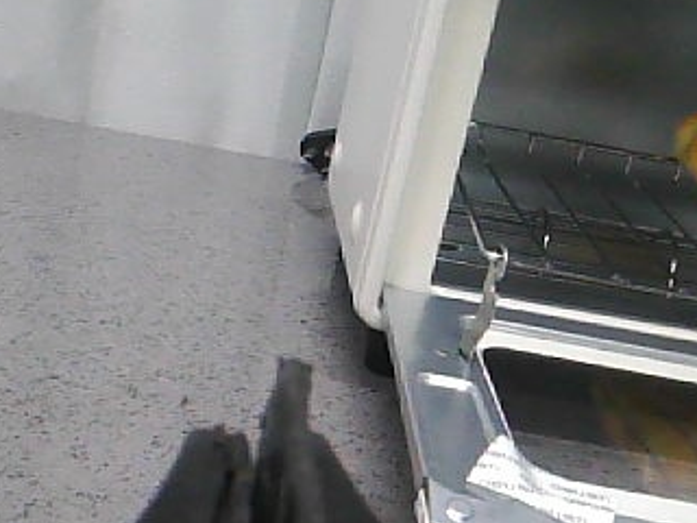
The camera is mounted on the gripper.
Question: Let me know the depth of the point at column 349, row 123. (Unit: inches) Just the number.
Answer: 21.7

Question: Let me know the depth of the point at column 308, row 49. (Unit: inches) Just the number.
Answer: 29.8

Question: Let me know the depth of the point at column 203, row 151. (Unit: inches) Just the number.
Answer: 29.9

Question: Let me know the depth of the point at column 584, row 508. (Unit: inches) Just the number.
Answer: 11.3

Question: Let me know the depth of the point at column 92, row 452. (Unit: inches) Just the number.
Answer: 13.0

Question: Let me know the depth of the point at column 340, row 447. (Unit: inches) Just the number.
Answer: 14.5

